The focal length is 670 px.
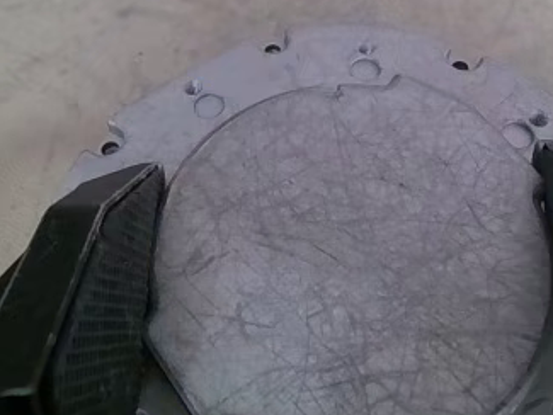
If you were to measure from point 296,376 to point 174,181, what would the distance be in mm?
34

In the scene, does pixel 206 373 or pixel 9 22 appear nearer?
pixel 206 373

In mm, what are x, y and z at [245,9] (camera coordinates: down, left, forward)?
(-47, 7, 155)

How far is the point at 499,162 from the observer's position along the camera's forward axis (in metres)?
0.101

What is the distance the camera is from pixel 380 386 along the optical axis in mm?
86

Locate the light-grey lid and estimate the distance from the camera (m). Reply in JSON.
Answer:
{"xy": [347, 269], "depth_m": 0.093}

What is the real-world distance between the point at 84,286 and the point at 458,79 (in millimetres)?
72

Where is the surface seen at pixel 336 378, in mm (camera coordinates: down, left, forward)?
(21, -8, 86)

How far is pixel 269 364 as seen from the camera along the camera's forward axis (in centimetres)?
8.7

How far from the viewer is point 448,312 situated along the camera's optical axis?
0.090 m

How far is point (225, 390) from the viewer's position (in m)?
0.086

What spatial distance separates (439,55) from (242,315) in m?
0.058

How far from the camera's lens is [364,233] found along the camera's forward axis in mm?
96

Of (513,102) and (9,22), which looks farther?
(9,22)

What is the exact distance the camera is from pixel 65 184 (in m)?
0.104

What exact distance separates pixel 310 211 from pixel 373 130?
17mm

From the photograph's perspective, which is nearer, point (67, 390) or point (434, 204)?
point (67, 390)

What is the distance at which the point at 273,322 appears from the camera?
0.090 m
